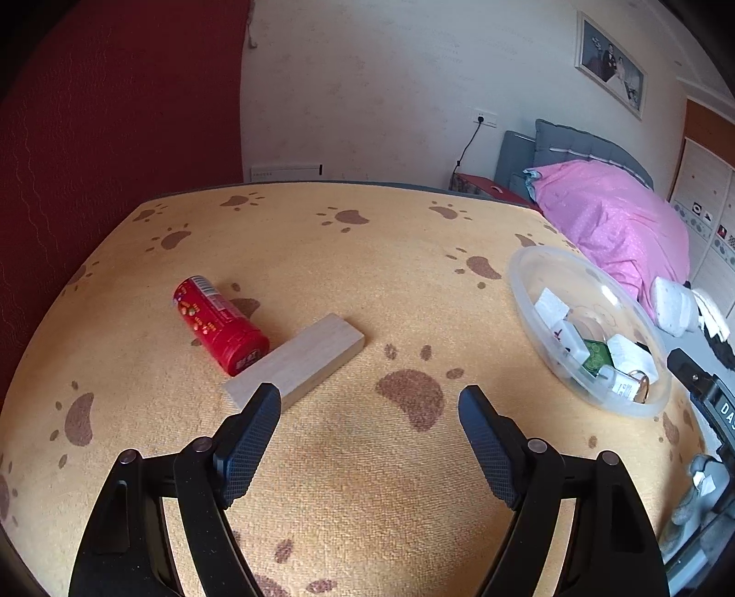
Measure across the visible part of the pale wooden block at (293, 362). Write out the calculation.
True span ~ 3.3 cm
Opposite edges: (281, 345), (312, 390)
Span in pixels = sqrt((312 - 281)**2 + (390 - 345)**2) = 55 px
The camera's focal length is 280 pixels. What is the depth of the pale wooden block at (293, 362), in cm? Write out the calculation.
Depth = focal length * true span / span in pixels = 280 * 3.3 / 55 = 16.8 cm
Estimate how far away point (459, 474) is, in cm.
13.3
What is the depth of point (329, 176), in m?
1.463
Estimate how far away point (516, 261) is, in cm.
24.1
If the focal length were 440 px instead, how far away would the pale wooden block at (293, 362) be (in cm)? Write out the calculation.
Depth = focal length * true span / span in pixels = 440 * 3.3 / 55 = 26.4 cm
